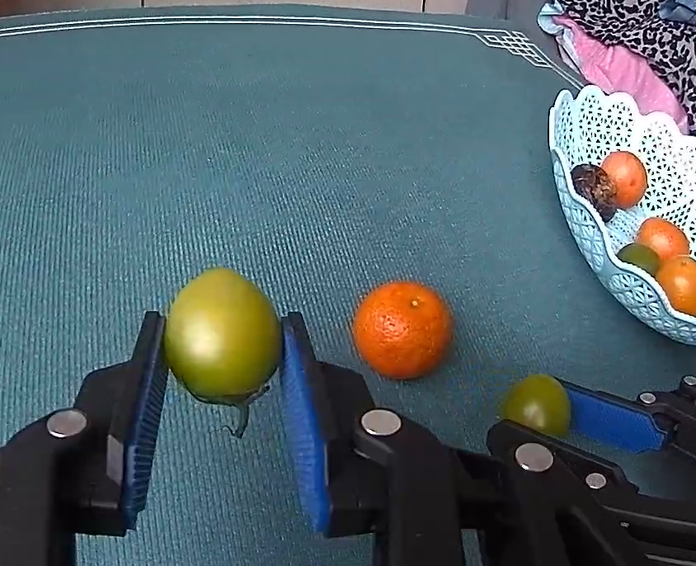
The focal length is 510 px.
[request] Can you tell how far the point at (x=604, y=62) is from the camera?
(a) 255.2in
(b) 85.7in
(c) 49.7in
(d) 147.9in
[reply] c
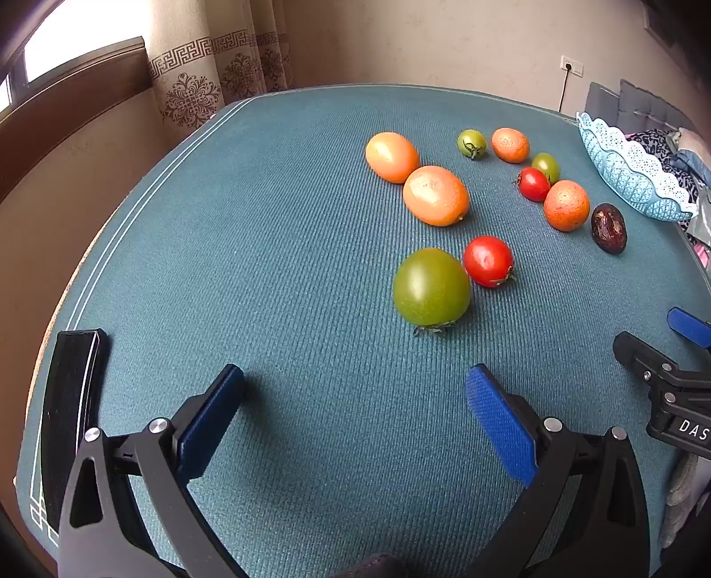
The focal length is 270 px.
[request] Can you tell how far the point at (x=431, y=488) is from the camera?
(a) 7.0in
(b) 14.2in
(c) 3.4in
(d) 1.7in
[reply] c
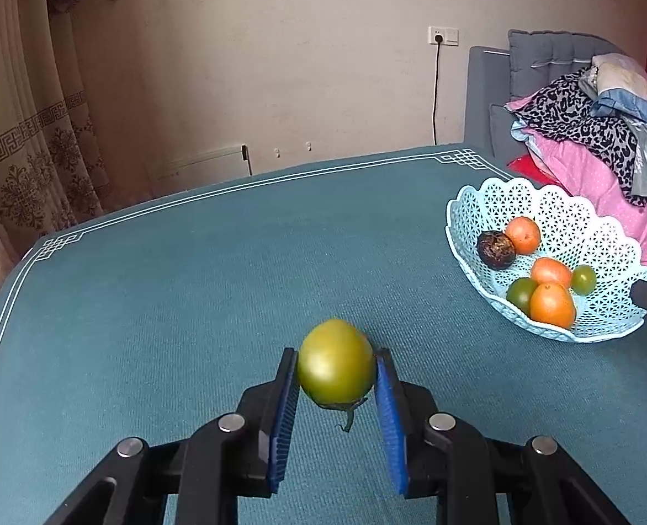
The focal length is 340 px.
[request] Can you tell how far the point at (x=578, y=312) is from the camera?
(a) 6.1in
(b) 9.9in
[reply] b
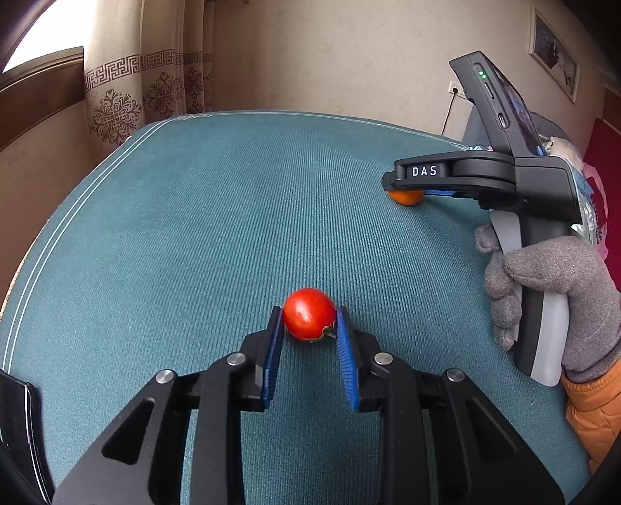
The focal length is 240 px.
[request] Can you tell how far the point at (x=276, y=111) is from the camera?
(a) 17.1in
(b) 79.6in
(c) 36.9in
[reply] a
